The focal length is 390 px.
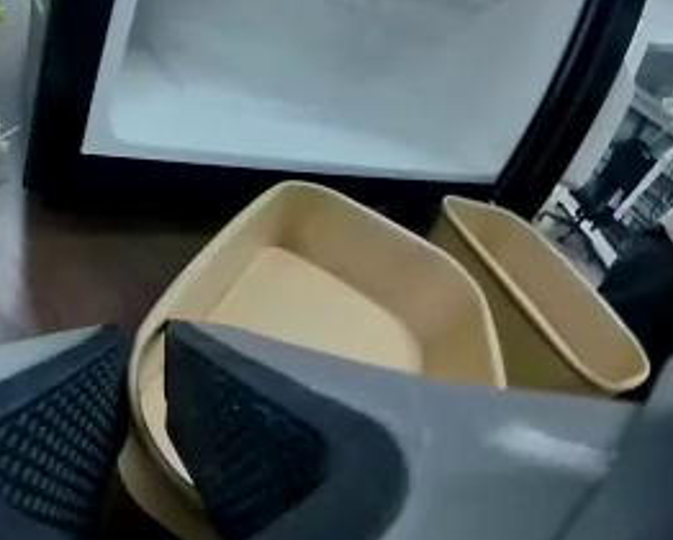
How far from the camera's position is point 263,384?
8.8cm

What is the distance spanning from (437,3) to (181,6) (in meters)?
0.282

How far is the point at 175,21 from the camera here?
0.272 meters

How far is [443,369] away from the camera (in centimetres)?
21.4

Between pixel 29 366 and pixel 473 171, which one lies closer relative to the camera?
pixel 29 366

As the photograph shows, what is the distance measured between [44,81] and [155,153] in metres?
0.059

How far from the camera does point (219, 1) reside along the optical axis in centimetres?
28.9

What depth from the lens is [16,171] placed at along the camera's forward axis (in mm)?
149

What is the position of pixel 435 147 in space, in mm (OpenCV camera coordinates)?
(92, -103, 361)

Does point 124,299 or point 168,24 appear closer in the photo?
point 124,299

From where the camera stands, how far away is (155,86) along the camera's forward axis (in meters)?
0.182

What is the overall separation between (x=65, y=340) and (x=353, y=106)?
0.316 meters

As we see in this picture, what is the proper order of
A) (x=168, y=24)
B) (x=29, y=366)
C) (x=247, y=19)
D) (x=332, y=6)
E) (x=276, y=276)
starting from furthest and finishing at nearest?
(x=332, y=6)
(x=247, y=19)
(x=168, y=24)
(x=276, y=276)
(x=29, y=366)

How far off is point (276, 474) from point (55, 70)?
0.135 meters

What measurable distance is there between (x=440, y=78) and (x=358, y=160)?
0.750 feet

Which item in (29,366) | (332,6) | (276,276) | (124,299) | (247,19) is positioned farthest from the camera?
(332,6)

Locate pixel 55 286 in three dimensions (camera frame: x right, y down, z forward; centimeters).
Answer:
(-10.8, 1.4, 13.2)

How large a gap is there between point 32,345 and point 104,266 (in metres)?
0.081

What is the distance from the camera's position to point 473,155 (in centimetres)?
39.1

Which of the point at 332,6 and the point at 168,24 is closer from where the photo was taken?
the point at 168,24

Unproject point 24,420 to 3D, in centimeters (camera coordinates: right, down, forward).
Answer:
(-5.4, 3.4, 6.1)

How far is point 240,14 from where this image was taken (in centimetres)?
31.1

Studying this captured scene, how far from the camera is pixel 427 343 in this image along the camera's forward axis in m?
0.218
